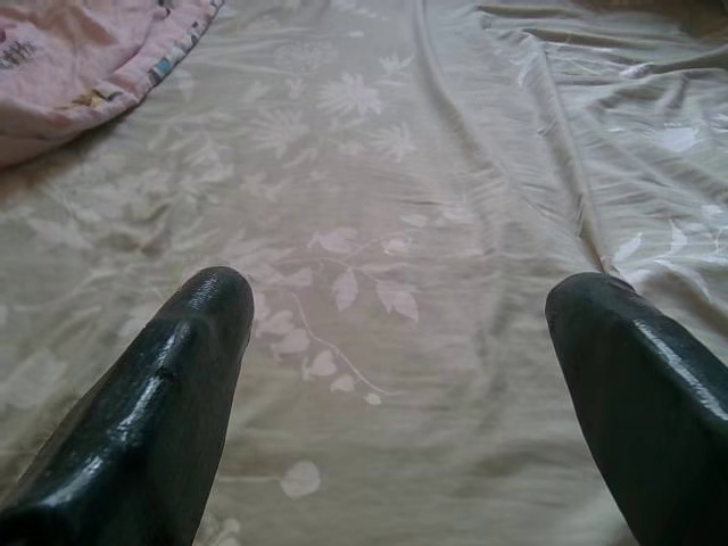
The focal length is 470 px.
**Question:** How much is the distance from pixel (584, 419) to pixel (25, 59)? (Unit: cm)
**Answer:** ~68.1 cm

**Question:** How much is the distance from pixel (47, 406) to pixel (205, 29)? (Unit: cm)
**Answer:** ~56.0 cm

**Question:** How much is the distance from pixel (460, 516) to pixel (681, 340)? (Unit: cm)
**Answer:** ~23.0 cm

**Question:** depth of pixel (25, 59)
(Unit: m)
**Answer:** Somewhere near 0.530 m.

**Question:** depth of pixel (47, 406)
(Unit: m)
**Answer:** I'd estimate 0.292 m.

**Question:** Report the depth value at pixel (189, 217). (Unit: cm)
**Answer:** Maybe 40.9 cm.

